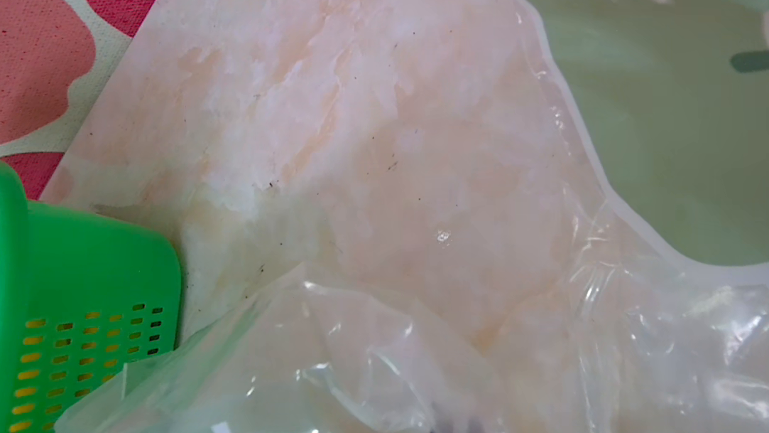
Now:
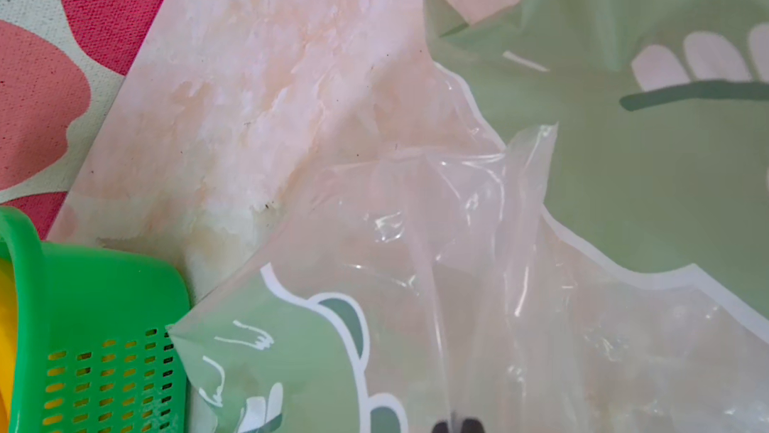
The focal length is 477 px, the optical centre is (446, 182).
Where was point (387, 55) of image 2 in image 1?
[413, 33]
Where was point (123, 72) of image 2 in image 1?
[130, 33]
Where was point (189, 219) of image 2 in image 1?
[188, 191]
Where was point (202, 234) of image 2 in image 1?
[200, 208]
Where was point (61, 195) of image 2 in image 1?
[57, 156]
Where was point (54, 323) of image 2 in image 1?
[35, 288]
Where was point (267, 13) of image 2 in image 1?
out of view
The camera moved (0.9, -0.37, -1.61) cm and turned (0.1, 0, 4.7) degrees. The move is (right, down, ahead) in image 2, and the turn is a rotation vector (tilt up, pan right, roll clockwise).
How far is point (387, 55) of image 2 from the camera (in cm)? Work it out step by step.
Same point in image 1: (413, 33)
Lens distortion: small, but non-square pixels can throw off triangulation
Estimated depth ~ 23.5 cm
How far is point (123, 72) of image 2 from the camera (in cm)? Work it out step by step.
Same point in image 1: (130, 33)
Lens distortion: small, but non-square pixels can throw off triangulation
Estimated depth ~ 42.3 cm
